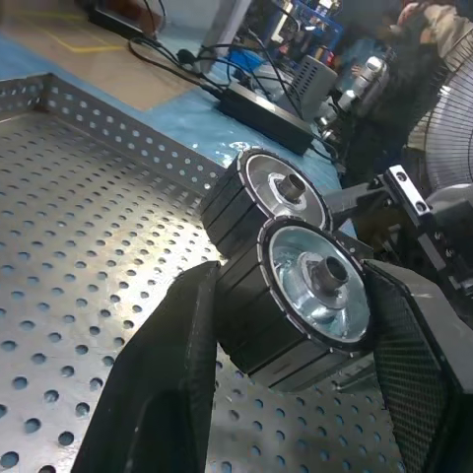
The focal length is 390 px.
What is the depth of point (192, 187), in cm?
39.9
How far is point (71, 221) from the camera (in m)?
0.265
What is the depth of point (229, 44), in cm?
81.1
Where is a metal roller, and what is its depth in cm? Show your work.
Pixel: (292, 310)
Edges: (238, 254), (346, 362)
Size in the image = √((346 − 238)² + (362 − 254)²) = 153 px
Real size ≈ 3.6 cm
Depth = focal length × real size ÷ size in the image = 390 × 3.6 ÷ 153 = 9.2 cm
